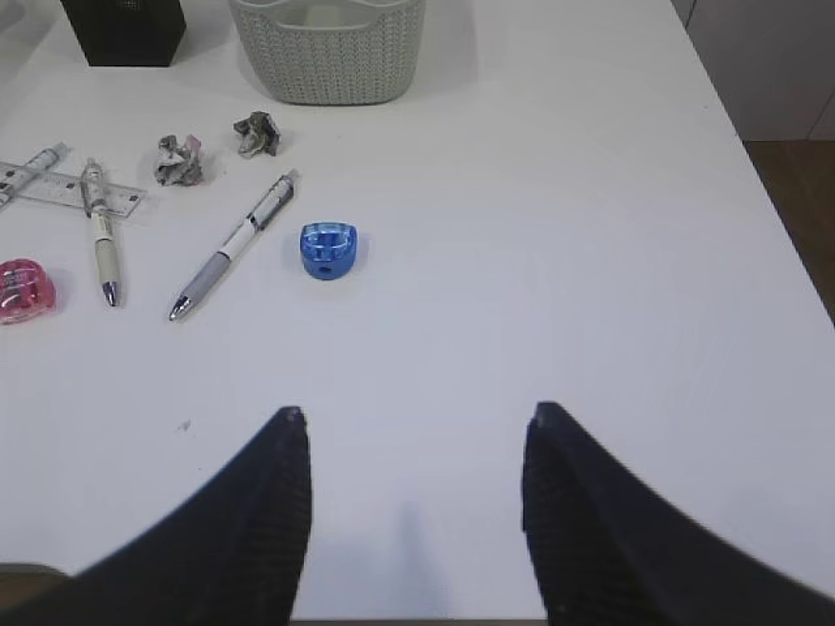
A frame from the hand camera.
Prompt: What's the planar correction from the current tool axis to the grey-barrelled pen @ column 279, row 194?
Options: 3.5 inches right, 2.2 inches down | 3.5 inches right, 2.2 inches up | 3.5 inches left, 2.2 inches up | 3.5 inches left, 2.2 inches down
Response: 3.5 inches left, 2.2 inches down

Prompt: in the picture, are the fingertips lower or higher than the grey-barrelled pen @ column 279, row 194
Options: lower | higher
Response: lower

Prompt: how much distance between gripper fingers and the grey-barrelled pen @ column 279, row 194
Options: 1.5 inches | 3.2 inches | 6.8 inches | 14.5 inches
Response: 14.5 inches

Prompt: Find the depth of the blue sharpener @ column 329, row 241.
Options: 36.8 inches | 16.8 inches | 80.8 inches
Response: 16.8 inches

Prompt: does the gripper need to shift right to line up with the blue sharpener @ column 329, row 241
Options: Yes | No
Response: No

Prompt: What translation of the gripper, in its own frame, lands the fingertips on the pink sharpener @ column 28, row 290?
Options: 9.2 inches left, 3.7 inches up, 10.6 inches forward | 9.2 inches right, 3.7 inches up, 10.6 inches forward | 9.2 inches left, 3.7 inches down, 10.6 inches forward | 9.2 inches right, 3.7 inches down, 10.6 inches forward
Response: 9.2 inches left, 3.7 inches down, 10.6 inches forward

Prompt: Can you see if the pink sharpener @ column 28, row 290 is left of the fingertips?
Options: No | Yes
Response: Yes

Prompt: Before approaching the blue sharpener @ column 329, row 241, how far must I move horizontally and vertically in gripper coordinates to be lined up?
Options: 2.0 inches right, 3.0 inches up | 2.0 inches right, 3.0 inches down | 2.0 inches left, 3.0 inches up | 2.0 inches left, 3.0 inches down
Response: 2.0 inches left, 3.0 inches down

